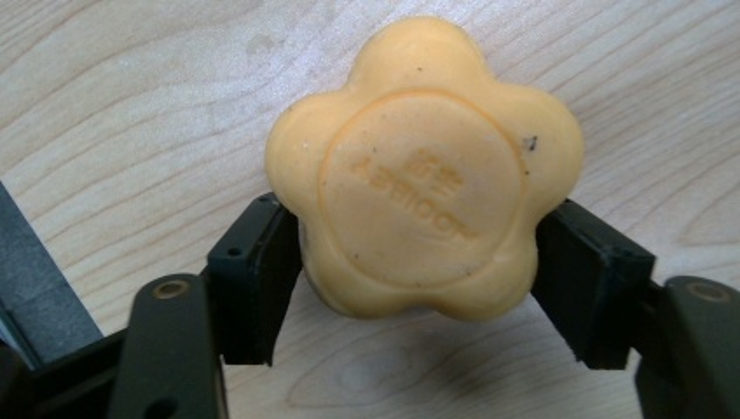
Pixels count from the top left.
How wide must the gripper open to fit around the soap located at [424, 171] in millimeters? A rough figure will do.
approx. 56 mm

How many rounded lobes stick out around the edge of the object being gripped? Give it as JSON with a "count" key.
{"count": 5}

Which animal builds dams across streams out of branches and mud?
The beaver

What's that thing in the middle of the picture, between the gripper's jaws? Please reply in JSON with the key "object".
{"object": "yellow flower-shaped piece with raised lettering, possibly a bar of soap"}

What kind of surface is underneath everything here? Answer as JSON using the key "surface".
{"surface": "light wood-grain surface"}

